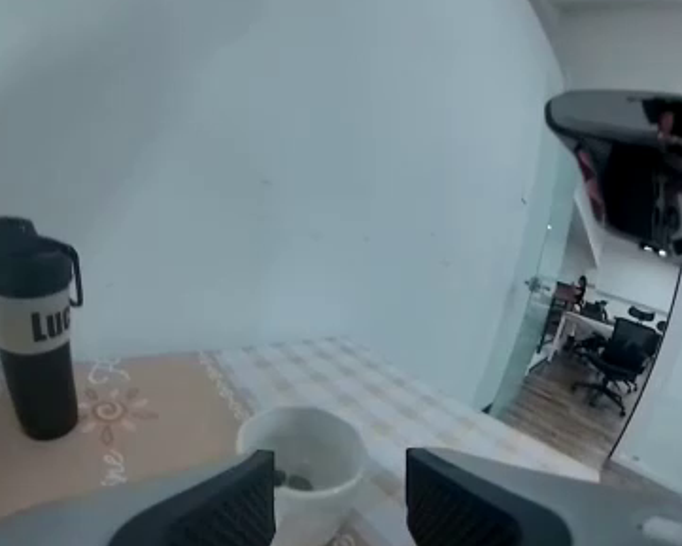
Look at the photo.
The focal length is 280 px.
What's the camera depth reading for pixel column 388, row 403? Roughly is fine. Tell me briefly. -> The depth is 428 millimeters.
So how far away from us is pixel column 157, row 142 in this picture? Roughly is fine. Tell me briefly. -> Around 407 millimeters.
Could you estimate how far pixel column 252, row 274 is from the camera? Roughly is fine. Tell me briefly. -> Pixel column 252, row 274 sits about 548 millimeters away.
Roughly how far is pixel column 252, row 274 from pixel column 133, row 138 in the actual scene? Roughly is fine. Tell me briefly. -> They're about 316 millimeters apart.
